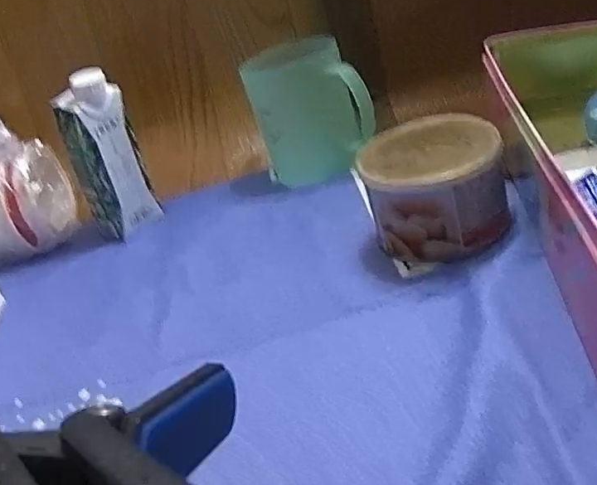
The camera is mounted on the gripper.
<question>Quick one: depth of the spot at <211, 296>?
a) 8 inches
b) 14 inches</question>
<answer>b) 14 inches</answer>
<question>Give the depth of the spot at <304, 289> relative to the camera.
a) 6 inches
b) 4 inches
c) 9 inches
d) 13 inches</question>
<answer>d) 13 inches</answer>
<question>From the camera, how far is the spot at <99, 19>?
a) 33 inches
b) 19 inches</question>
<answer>b) 19 inches</answer>
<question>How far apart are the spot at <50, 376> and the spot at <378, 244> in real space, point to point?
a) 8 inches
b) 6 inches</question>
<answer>a) 8 inches</answer>
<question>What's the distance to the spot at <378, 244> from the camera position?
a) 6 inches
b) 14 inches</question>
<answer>b) 14 inches</answer>
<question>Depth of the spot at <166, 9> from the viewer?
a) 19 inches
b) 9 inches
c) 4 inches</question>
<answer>a) 19 inches</answer>
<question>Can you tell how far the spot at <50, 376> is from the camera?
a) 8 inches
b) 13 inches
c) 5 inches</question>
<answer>b) 13 inches</answer>
